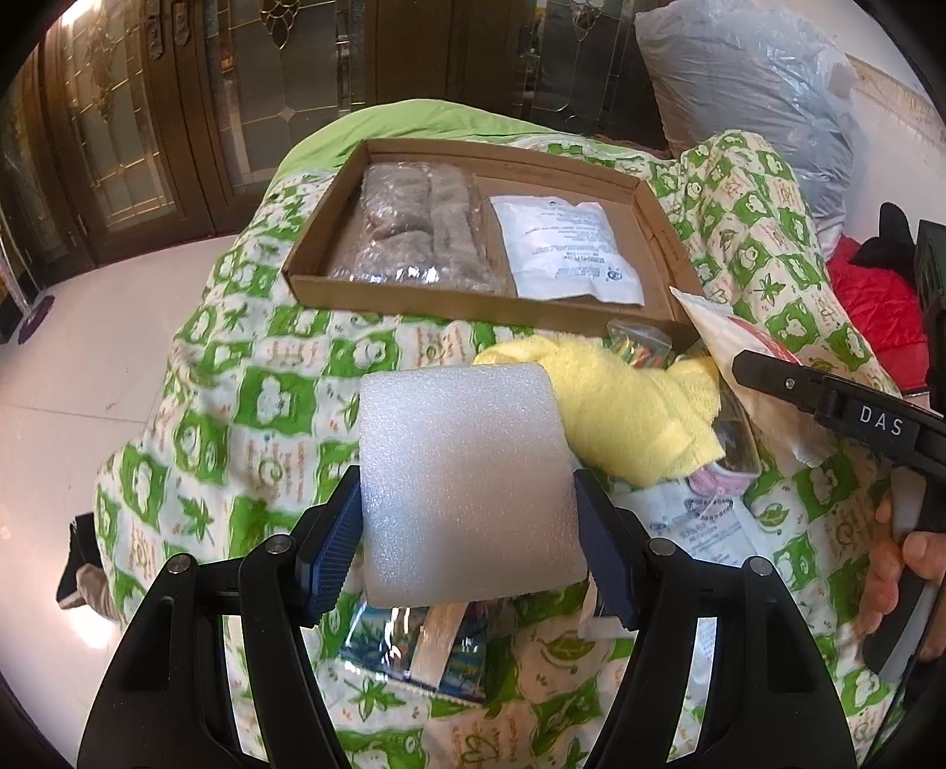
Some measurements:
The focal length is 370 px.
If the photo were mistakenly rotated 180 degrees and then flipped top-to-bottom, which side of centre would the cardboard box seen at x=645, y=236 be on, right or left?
left
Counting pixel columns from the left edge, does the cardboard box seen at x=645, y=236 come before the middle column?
no
